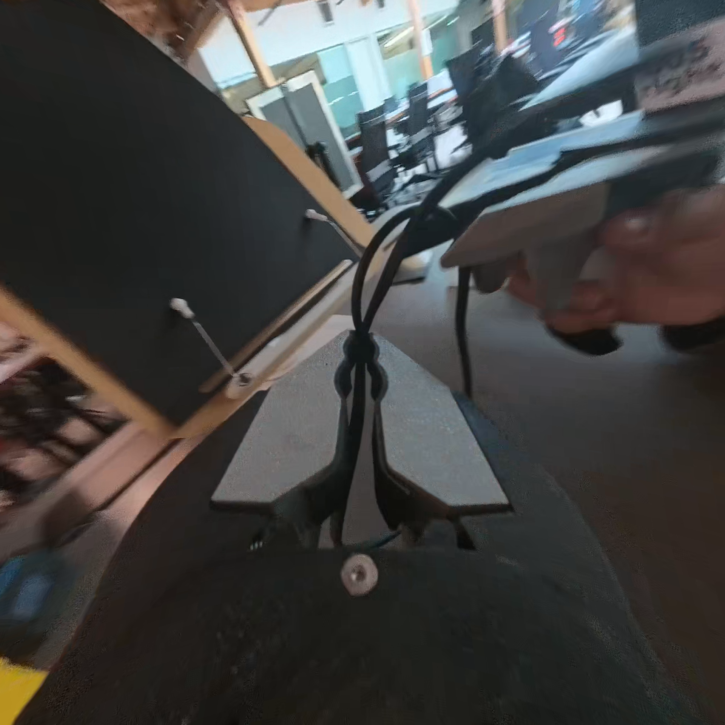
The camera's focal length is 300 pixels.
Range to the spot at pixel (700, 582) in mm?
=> The spot at pixel (700, 582) sits about 142 mm away.
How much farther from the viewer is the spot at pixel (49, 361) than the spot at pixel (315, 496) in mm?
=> About 2490 mm further away.
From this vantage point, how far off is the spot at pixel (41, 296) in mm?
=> 231 mm from the camera.
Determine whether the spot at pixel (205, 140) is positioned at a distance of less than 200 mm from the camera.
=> no
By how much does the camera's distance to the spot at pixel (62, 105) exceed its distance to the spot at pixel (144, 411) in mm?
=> It's 44 mm farther away.
